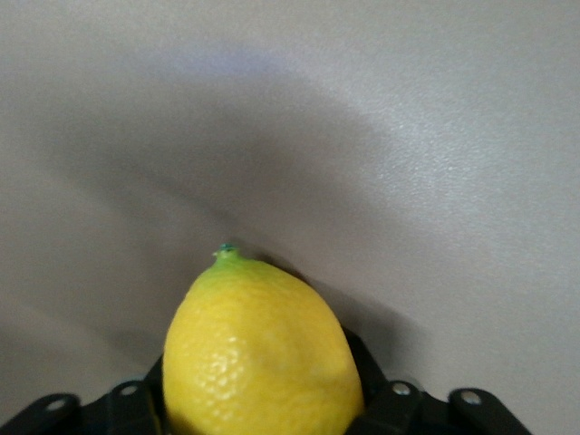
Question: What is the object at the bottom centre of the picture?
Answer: It is a yellow lemon with a greenish tip.

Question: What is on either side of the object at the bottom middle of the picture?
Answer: black gripper fingers

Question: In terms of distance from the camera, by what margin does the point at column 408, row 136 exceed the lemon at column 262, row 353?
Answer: 2.9 cm

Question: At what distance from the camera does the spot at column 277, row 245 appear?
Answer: 13.5 cm

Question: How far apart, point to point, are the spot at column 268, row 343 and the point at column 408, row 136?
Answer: 8.4 cm

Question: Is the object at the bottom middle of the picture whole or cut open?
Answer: whole

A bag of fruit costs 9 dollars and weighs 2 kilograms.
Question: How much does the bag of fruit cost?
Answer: The bag of fruit costs 9 dollars.

